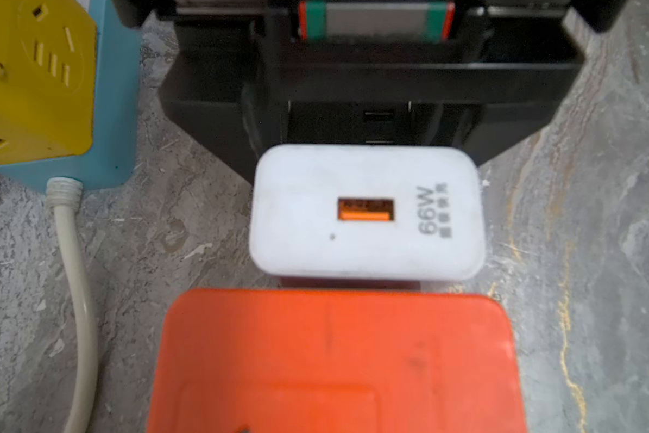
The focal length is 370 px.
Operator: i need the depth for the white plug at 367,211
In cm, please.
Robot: 7.5 cm.
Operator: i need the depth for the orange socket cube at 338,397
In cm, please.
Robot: 5.6 cm.
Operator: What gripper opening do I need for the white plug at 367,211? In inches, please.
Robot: 1.0 in.
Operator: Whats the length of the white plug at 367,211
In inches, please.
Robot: 1.8 in.
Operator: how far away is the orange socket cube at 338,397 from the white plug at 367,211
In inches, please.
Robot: 1.3 in.
